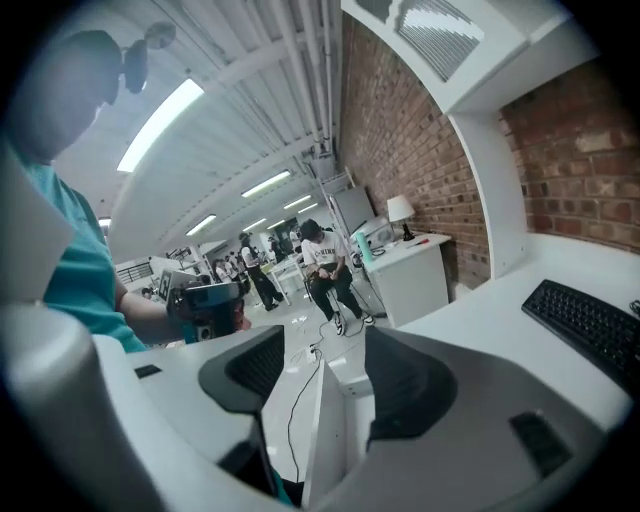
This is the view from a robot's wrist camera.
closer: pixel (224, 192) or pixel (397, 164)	Pixel (397, 164)
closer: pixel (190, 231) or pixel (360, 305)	Pixel (360, 305)
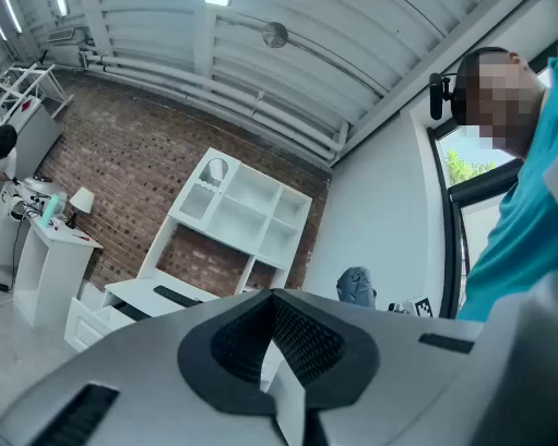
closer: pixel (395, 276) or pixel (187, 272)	Pixel (395, 276)
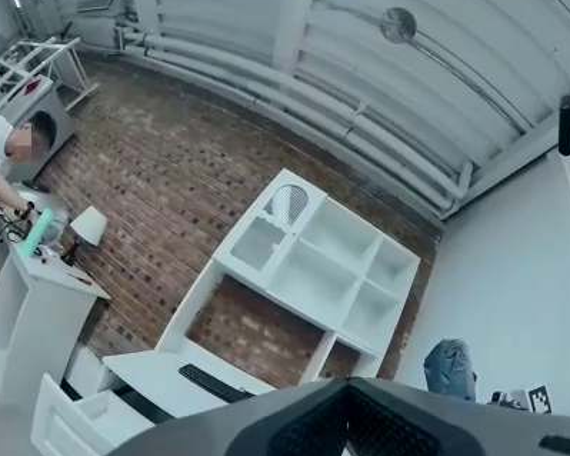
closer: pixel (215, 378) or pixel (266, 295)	Pixel (215, 378)
